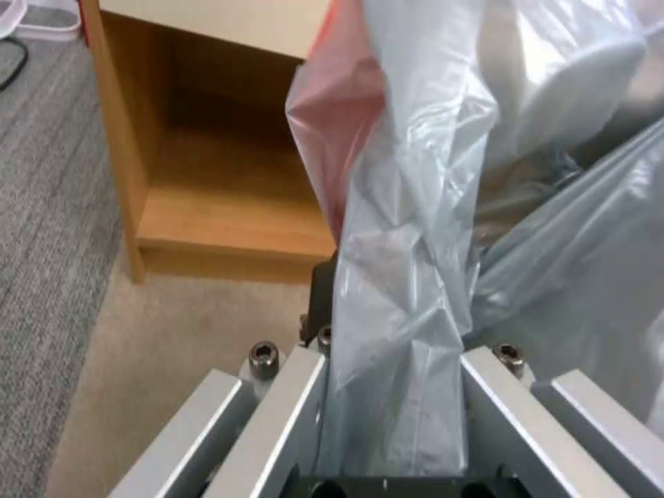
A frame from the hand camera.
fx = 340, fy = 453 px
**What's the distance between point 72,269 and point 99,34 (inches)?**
10.8 inches.

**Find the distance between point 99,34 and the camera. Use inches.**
11.1 inches.

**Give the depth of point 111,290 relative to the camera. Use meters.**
0.445 meters.

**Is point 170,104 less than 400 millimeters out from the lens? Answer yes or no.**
No.

